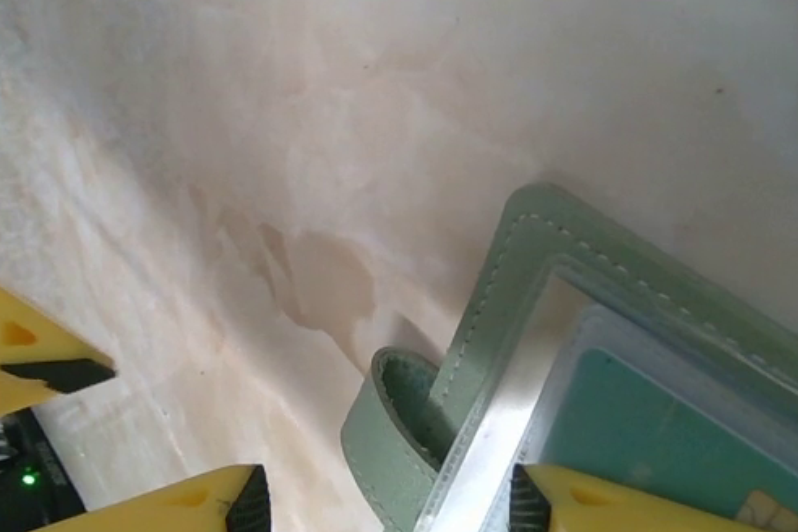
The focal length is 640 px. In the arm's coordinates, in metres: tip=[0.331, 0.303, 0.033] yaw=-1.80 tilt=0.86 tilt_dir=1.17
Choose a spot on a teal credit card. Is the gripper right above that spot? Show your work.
Teal credit card: pixel (620, 430)
Spot straight below the gripper: (462, 454)
Error right in the image ≈ 0.024 m
Error up in the image ≈ 0.016 m
Image right, in the arm's axes = (cos(yaw), sin(yaw)) = (cos(-1.80), sin(-1.80)) = (-0.227, -0.974)
Image up, in the arm's axes = (-sin(yaw), cos(yaw)) = (0.974, -0.227)
Move = error right * image right + error up * image up = 0.024 * (-0.227, -0.974) + 0.016 * (0.974, -0.227) = (0.010, -0.027) m
New position = tip + move = (0.331, 0.303) + (0.010, -0.027) = (0.341, 0.276) m
Length of the move = sqrt(0.010^2 + (-0.027)^2) = 0.029 m
Lined up (within 0.02 m)? 0.029 >= 0.02, so no
